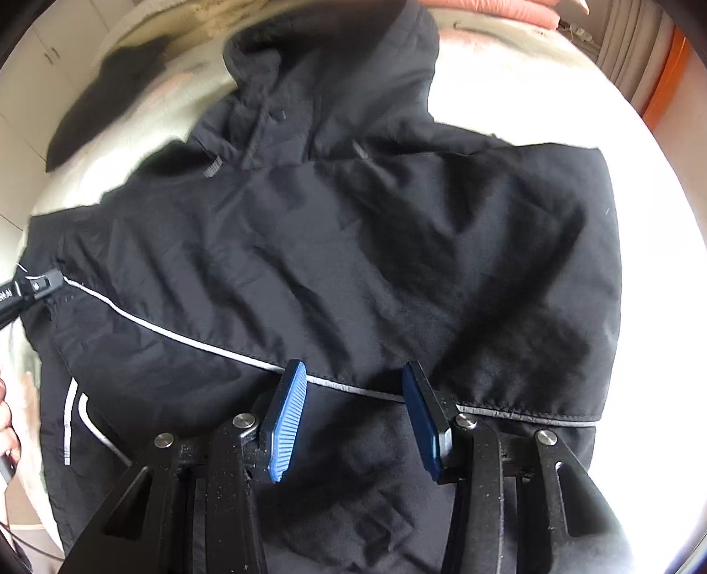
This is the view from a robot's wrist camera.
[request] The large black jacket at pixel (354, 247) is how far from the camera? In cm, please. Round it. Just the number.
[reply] 14
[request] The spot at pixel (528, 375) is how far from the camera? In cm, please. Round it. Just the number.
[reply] 10
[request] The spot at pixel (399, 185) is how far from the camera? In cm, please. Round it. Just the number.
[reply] 13
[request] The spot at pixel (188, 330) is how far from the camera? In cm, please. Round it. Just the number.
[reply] 13
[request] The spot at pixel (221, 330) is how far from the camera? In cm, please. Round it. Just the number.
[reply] 13
